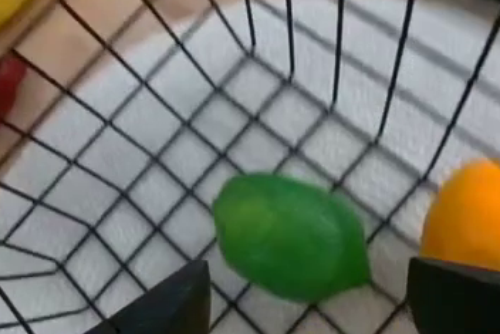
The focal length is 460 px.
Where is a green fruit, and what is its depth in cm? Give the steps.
Location: (289, 238)
Endpoints: (214, 204), (370, 273)
Apparent size = sqrt((370 - 214)**2 + (273 - 204)**2) = 171 px
Actual size ~ 7.1 cm
Depth = focal length * actual size / apparent size = 460 * 7.1 / 171 = 19.1 cm
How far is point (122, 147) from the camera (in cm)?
25.9
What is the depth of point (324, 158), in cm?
22.9
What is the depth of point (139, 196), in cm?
24.8
